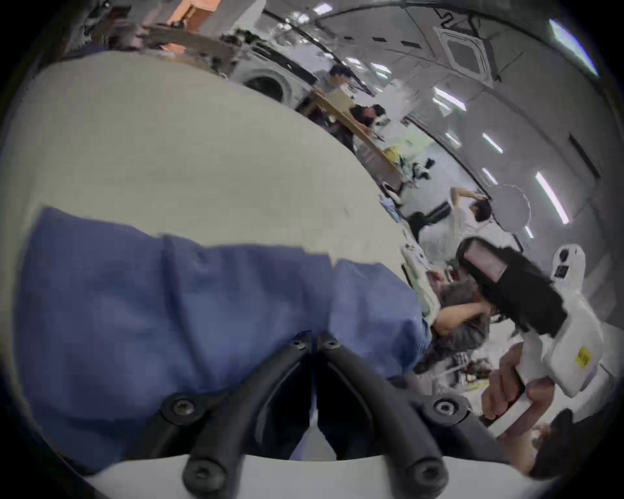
Does the camera see the surface at [206, 143] from a shorter distance than the surface at [206, 247]? Answer yes or no.
No.
Please report the distance between the lens and the surface at [170, 152]. Use centimeters. Digits only.
15.4
the depth at the surface at [264, 203]? Use centimeters. Digits only.
22.4
Which is the far one, the surface at [341, 212] or the surface at [240, 185]?
surface at [341, 212]
What distance separates the surface at [194, 150] from the camera? Use centimeters. Digits only.
18.4
Based on this photo, what's the distance between the surface at [194, 150] and the surface at [206, 143]? Use centimeters. Digits only.
3.4
If you stretched a string from the surface at [206, 247] straight to the surface at [341, 212], how long would it be? Use centimeters. Digits only.
30.4
